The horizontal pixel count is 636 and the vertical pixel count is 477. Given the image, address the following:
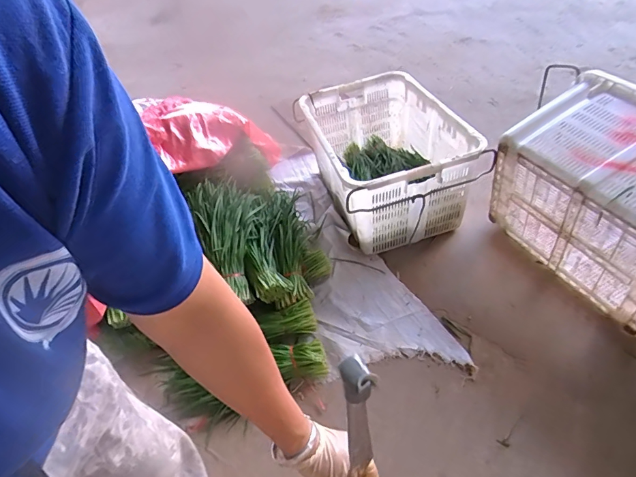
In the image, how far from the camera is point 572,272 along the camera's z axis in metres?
1.210

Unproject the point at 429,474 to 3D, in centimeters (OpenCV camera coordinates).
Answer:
(25.3, 53.8, 92.6)

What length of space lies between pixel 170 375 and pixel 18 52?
1.155m

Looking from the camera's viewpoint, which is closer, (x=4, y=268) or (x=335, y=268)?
(x=4, y=268)

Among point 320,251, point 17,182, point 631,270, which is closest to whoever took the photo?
point 17,182

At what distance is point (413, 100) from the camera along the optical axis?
148.9 centimetres

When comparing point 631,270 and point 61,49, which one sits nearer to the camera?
point 61,49

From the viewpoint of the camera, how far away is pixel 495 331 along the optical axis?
1.169 metres

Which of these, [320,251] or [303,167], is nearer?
[320,251]

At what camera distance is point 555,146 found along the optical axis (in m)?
1.151

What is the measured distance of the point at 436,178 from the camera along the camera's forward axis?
1.222 m

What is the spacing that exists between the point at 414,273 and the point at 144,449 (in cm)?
95.4

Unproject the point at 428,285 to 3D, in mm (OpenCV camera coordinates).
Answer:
(357, 151, 1311)

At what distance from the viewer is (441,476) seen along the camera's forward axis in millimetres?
920

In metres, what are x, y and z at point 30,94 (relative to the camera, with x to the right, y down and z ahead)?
(-0.126, -0.063, 0.177)

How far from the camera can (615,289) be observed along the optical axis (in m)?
1.088

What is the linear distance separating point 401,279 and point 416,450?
20.67 inches

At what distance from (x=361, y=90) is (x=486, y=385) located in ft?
3.739

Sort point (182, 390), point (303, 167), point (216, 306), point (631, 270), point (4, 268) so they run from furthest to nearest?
1. point (303, 167)
2. point (182, 390)
3. point (631, 270)
4. point (216, 306)
5. point (4, 268)

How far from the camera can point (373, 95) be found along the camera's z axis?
5.288 feet

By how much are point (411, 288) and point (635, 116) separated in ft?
2.575

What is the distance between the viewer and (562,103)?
1.267m

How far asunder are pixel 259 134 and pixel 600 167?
3.779 feet
